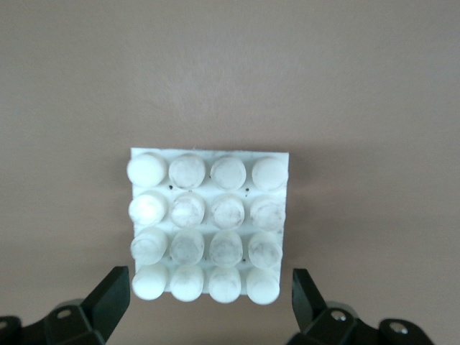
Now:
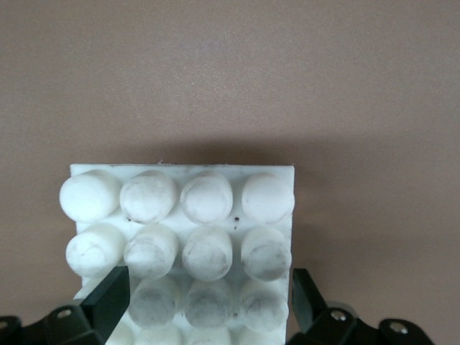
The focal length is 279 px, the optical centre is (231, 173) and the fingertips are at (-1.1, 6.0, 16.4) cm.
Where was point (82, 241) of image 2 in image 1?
[142, 200]
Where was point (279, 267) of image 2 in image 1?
[276, 221]
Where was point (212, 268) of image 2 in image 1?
[231, 220]
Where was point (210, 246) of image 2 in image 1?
[230, 205]
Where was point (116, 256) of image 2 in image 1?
[164, 211]
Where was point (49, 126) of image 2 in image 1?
[115, 120]
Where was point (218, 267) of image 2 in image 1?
[235, 220]
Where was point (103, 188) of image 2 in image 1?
[158, 164]
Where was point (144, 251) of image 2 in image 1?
[184, 208]
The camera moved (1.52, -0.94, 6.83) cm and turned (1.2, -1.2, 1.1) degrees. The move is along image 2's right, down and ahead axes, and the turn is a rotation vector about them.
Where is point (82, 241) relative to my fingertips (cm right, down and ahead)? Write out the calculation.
Match in image 1: (142, 200)
Lens distortion: small
Without the rotation = (142, 200) rotated by (-1.2, 1.2, -1.1) degrees = (149, 207)
Shift in x = 149 - 82 = 67 px
Pixels from centre = 149 - 231 = -82 px
Depth = (focal length * move right - pixels from centre * move ahead) / shift = (279 * 1.52 - (-82) * 6.83) / 67 = (424.08 - (-560.06)) / 67 = 984.14 / 67 = 14.7 cm
Right of the camera ~ -8.0 cm
Down from the camera ~ 3.6 cm
Offset = (right, down, depth) - fingertips = (-8.0, 3.6, 14.7) - (-1.1, 6.0, 16.4) = (-6.9, -2.4, -1.7) cm
Between the fingers? no
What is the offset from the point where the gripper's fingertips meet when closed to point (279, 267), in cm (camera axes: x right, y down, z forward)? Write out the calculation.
Match in image 1: (276, 221)
Lens distortion: small
Without the rotation = (276, 221) rotated by (-1.2, 1.2, -1.1) degrees = (283, 226)
Shift in y = 226 - 267 = -41 px
Pixels from centre = 226 - 173 = 53 px
Depth = (focal length * move down - pixels from centre * move ahead) / shift = (279 * (-0.94) - 53 * 6.83) / (-41) = (-262.26 - 361.99) / (-41) = -624.25 / (-41) = 15.2 cm
Right of the camera = (x - centre x) * depth / focal length = (279 - 231) * 15.2 / 279 = 2.6 cm
Down from the camera = (y - centre y) * depth / focal length = (267 - 173) * 15.2 / 279 = 5.1 cm
Offset = (right, down, depth) - fingertips = (2.6, 5.1, 15.2) - (-1.1, 6.0, 16.4) = (3.7, -0.9, -1.2) cm
Between the fingers? maybe
